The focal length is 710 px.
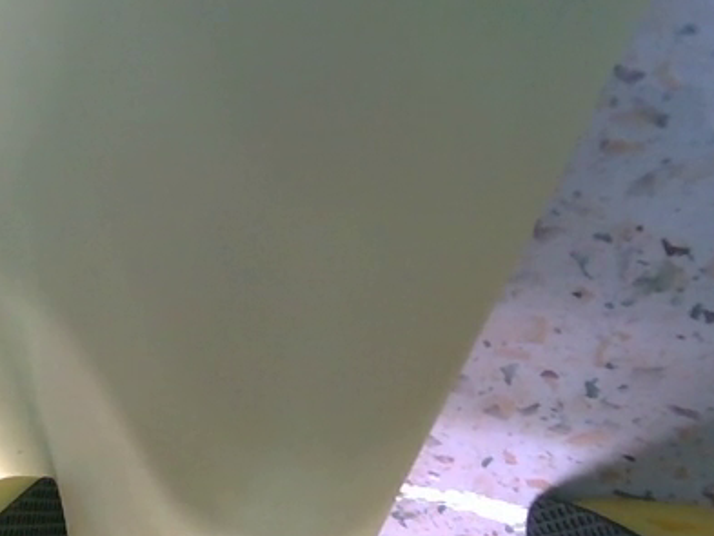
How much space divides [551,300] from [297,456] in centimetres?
3.7

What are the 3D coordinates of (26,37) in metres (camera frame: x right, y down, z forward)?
(-0.032, -0.023, 0.066)

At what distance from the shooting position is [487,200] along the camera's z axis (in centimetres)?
7.0

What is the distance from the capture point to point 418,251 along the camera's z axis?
0.073 metres

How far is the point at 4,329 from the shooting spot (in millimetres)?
86

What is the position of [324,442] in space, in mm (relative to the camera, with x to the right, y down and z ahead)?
(-4, 21, 87)

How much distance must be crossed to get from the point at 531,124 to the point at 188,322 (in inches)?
1.69

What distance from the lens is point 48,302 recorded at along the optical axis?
8.3 centimetres

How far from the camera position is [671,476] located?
85mm

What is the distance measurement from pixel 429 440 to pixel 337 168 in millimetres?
37

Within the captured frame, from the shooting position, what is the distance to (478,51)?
62mm

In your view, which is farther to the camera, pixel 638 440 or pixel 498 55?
pixel 638 440

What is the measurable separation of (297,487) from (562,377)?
36 millimetres

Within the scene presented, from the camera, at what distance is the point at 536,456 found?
0.283 ft

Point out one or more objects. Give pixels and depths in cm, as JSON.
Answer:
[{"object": "paper", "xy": [177, 77], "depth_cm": 6.6}]

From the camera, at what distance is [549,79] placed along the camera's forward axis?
0.206 ft

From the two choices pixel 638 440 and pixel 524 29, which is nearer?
pixel 524 29
